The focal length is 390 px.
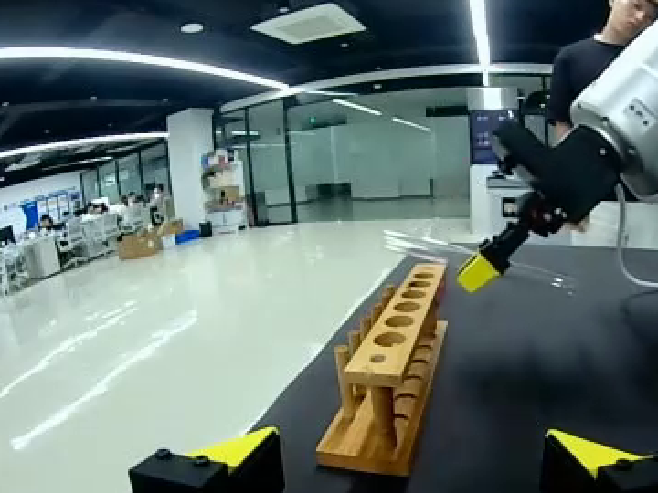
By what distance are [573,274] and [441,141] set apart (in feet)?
17.959

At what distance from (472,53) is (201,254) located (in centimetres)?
461.1

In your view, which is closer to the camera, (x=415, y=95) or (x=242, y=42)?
(x=242, y=42)

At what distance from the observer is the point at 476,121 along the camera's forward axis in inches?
154.55

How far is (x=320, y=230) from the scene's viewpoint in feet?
17.308

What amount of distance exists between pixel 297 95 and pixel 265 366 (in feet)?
16.745

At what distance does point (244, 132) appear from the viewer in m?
6.527

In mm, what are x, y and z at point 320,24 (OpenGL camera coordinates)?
(-222, 2301, -3548)

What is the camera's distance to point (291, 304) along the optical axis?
10.525 ft

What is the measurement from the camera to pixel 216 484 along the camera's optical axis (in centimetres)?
7.2

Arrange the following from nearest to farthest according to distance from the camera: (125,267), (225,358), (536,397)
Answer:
(536,397) < (225,358) < (125,267)

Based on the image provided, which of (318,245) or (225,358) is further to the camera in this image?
(318,245)

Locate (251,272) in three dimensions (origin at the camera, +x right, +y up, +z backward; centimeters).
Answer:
(-85.7, -27.0, -416.5)

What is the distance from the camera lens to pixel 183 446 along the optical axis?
153.6 cm

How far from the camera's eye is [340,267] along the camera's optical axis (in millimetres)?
3764

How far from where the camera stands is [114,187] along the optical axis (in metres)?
6.868

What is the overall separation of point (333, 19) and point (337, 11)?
0.157 m

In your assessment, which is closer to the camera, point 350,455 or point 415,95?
point 350,455

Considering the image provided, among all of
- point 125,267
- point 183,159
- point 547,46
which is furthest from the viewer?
point 183,159

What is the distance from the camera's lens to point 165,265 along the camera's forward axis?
5.110 m

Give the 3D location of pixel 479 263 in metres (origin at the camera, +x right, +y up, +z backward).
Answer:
(0.140, -0.015, -0.339)

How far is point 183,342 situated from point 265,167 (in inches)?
168.97

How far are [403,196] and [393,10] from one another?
3.022 m
